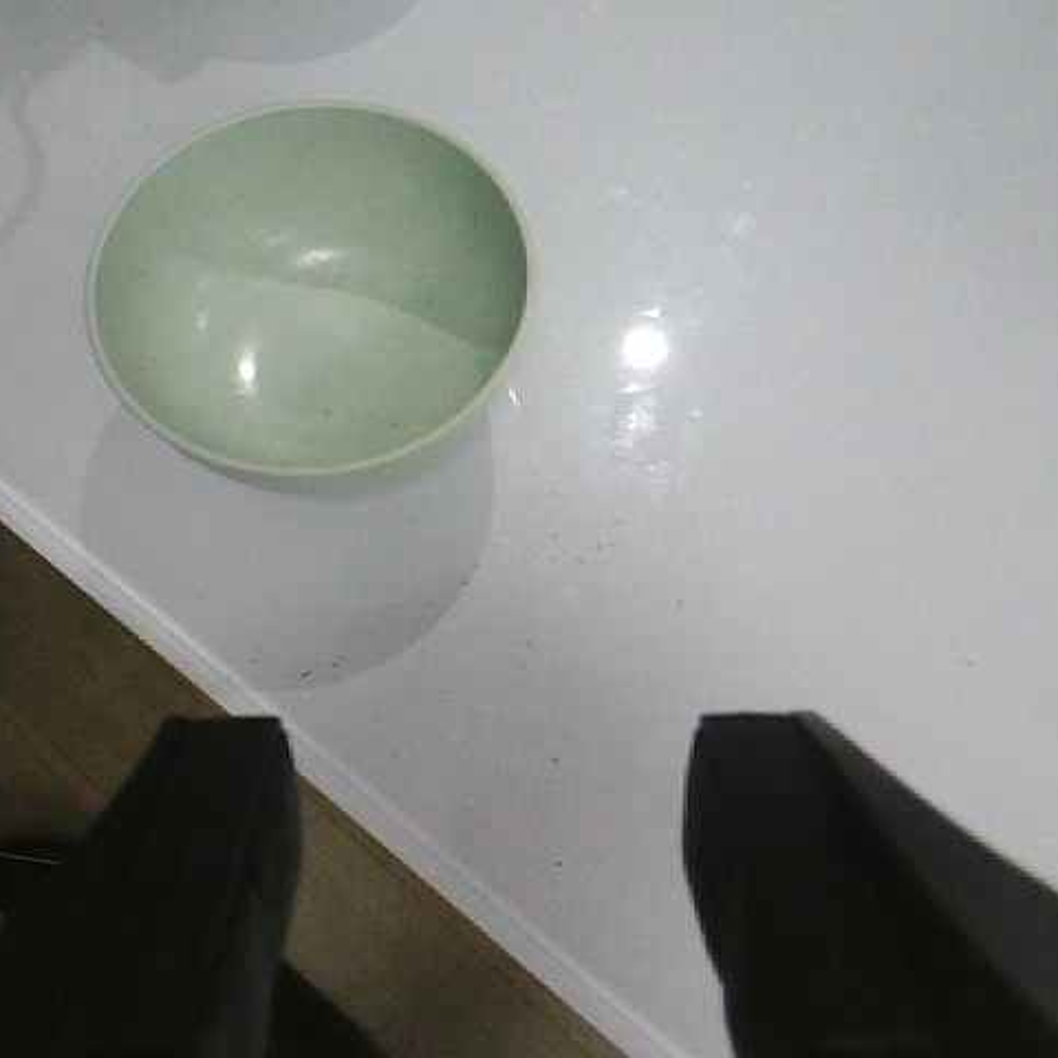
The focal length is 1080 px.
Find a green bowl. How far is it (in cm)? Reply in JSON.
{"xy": [309, 281], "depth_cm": 39.7}
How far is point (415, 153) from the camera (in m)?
0.354
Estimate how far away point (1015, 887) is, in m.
0.079
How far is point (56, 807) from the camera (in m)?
1.009
